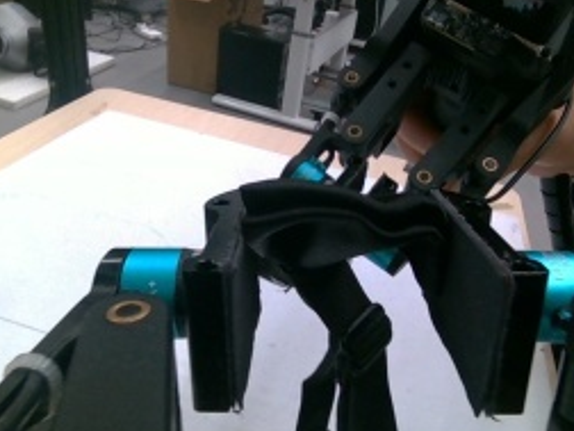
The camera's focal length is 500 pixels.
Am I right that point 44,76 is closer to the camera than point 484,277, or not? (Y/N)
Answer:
N
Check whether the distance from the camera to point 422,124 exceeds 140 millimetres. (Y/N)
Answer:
Y
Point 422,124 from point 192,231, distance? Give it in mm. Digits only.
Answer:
272
